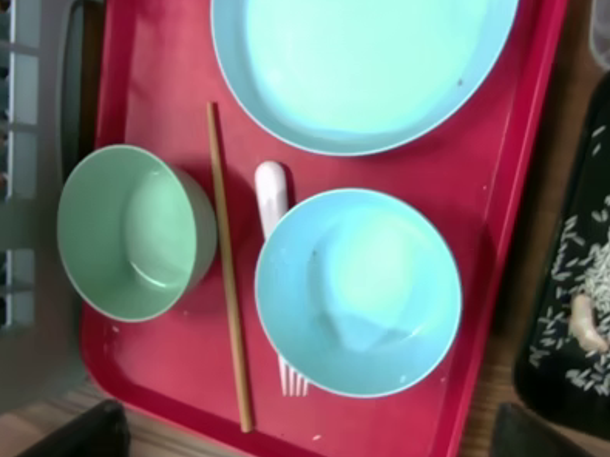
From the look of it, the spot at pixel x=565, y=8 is 27 cm from the camera.
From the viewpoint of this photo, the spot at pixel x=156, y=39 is 37 cm away.
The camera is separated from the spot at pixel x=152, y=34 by 37 cm.
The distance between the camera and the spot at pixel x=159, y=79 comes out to 37 cm.
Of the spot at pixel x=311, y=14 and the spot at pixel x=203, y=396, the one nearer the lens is the spot at pixel x=311, y=14.
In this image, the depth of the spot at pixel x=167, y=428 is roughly 40 cm.
